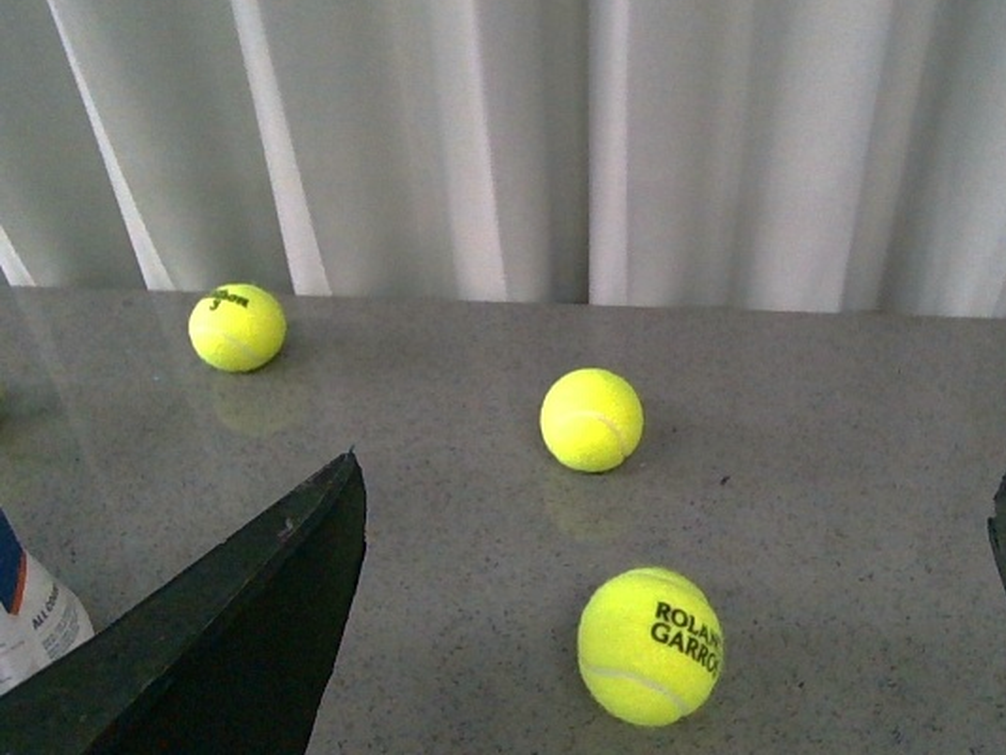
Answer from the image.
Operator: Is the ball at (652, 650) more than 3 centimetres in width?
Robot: Yep
